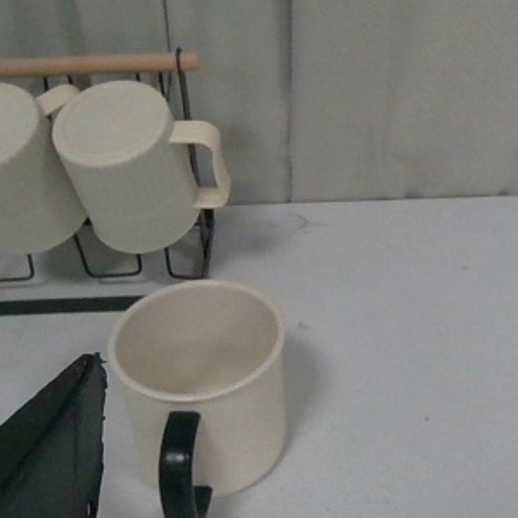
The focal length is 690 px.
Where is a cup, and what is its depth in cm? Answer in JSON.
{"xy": [194, 351], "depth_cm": 43.0}
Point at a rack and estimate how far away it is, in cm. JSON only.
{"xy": [168, 66], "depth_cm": 48.6}
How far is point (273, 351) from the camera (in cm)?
35.1
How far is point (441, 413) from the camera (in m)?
0.43
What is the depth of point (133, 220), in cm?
46.3
